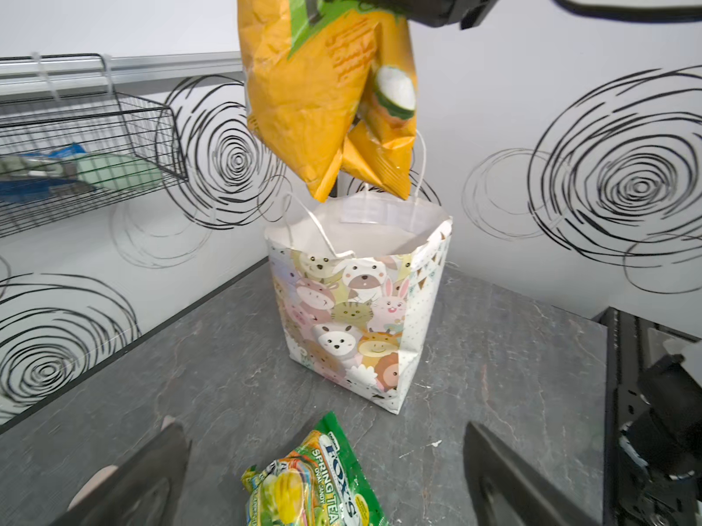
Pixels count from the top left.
Q: Move the end effector until it points at the green-yellow snack packet near <313, 488> — how far in each direction, sideways and vertical?
A: To aim the arm at the green-yellow snack packet near <313, 488>, jog it 0.6 in to the left and 10.6 in down.
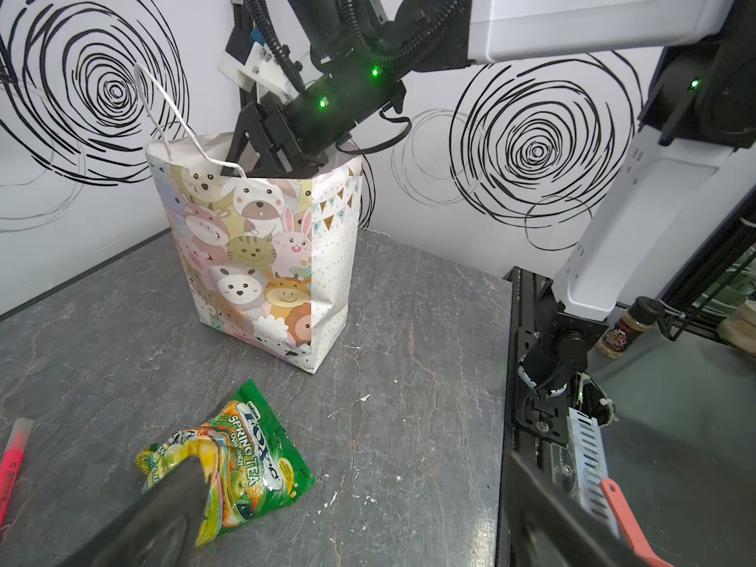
Q: Move the end effector until it points at the green-yellow snack packet near <259, 477> — how far in each direction, sideways and vertical?
A: To aim the arm at the green-yellow snack packet near <259, 477>, jog it 3.8 in to the left and 8.6 in down.
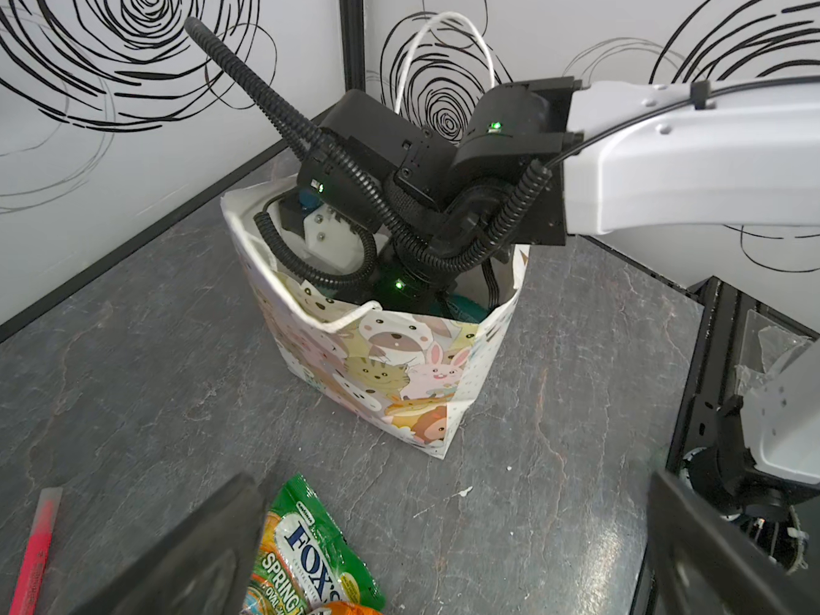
Q: Move the end effector until it points at the green packet near <309, 569> — how far in each direction, sideways and vertical?
A: To aim the arm at the green packet near <309, 569>, jog it 4.9 in to the left and 11.7 in down.
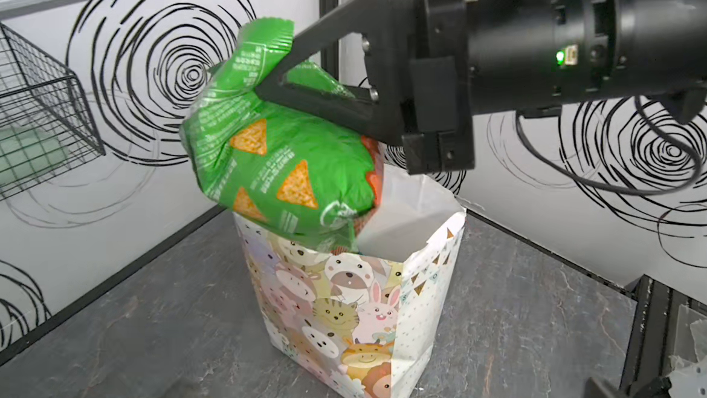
Q: Move the end effector until it points at the green packet near <281, 165> — how far in each direction, sideways and vertical?
A: To aim the arm at the green packet near <281, 165>, jog it 1.9 in to the left and 0.3 in up.
